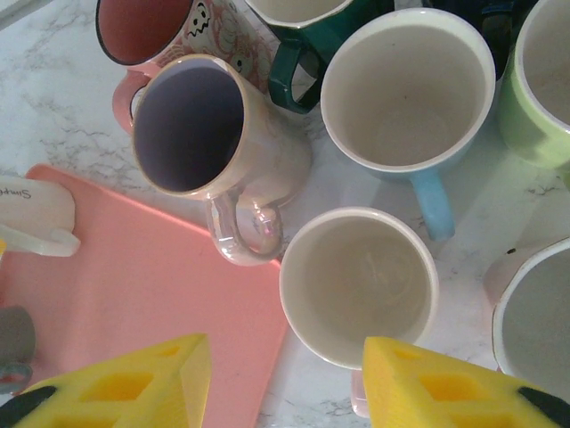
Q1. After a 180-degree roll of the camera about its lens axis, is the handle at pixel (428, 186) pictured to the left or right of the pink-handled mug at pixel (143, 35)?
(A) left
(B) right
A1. A

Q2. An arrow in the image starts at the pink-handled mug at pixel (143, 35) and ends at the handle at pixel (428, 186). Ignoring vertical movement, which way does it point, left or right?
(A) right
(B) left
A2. A

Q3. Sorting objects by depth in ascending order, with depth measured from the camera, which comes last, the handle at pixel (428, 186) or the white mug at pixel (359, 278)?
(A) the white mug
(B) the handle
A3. A

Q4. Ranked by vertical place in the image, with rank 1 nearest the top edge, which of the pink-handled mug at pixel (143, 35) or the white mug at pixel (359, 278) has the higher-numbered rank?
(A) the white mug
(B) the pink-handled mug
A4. A

